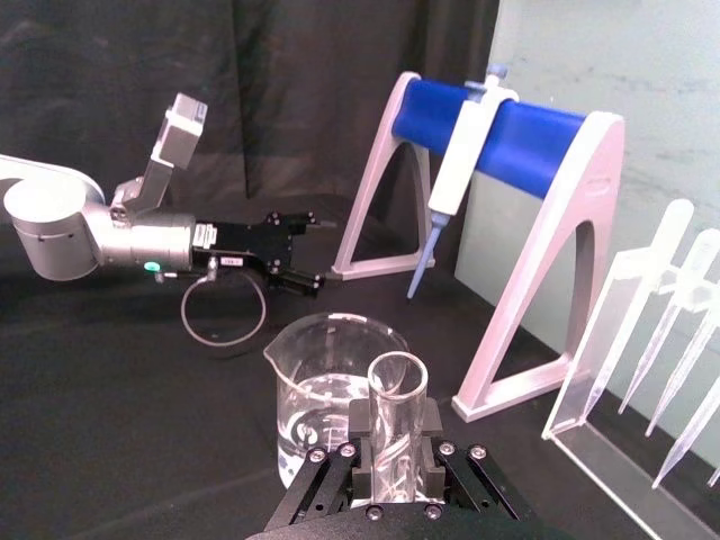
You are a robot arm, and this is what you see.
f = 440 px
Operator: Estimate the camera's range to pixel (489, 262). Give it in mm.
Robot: Approximately 1001 mm.
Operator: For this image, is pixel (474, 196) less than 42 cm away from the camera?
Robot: no
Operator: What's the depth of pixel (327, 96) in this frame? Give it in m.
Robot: Estimated at 0.854 m.
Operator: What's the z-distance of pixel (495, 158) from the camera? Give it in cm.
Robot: Maybe 40.8 cm.
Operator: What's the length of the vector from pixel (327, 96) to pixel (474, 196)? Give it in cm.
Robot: The distance is about 38.7 cm.
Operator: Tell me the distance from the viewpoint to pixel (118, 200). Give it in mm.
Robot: Depth: 386 mm.
